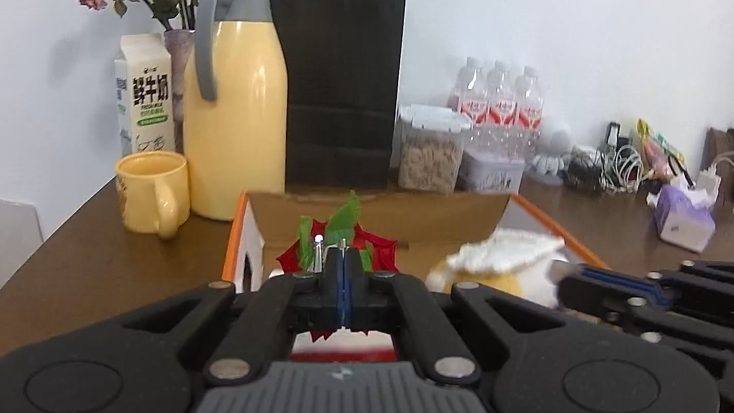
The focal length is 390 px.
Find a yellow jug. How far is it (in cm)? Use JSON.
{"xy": [238, 127], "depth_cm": 44.9}
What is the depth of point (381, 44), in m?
0.57
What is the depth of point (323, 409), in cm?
4.9
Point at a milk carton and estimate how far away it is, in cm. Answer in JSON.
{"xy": [143, 96], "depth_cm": 50.0}
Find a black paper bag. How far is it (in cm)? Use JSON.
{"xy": [341, 85], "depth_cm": 58.9}
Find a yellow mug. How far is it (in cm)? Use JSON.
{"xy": [153, 191], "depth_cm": 40.4}
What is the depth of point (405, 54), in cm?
69.0
